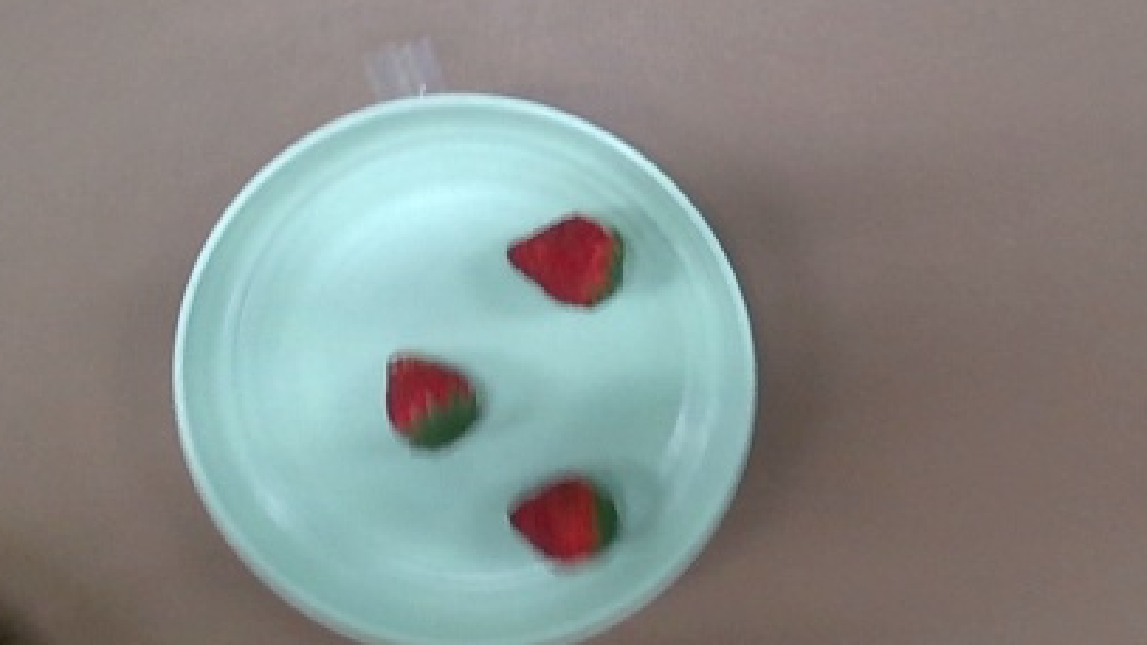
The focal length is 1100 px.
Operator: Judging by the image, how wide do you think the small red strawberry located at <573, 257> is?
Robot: It's about 31 mm across.
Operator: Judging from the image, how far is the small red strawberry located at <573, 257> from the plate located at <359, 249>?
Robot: 79 mm or so.
